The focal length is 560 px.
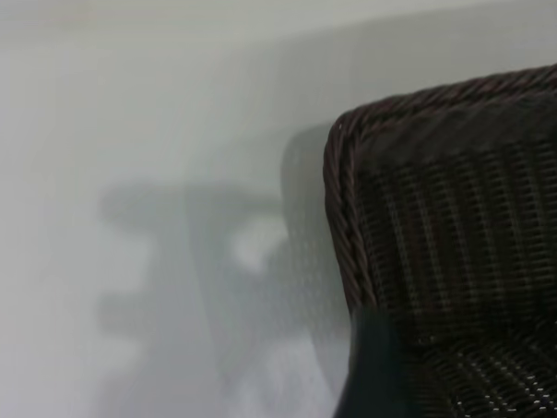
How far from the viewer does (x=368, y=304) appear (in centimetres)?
29.7

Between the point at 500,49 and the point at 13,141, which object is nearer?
the point at 13,141

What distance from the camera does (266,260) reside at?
0.39 meters

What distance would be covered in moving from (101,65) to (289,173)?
0.476 ft

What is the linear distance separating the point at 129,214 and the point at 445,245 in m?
0.22

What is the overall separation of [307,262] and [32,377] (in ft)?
0.63

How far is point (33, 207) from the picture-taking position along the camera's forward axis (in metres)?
0.37

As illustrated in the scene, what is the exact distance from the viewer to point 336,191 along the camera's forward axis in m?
0.30

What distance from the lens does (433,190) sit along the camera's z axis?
39.5 cm

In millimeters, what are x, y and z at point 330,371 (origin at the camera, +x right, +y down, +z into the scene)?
(36, 112, 389)

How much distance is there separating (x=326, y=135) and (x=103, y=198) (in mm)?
159

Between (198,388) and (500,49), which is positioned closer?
(198,388)

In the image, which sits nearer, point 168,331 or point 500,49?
point 168,331

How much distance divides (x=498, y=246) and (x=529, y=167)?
0.06m

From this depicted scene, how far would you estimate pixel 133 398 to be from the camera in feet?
1.22

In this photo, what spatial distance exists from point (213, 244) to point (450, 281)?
0.17 meters

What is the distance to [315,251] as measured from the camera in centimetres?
39.4

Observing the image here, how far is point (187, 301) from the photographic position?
0.38 meters

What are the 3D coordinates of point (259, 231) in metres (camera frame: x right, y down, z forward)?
(-0.013, 0.015, 0.390)

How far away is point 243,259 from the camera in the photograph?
387mm

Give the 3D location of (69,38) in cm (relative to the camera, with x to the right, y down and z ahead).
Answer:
(-13.9, -11.4, 38.2)
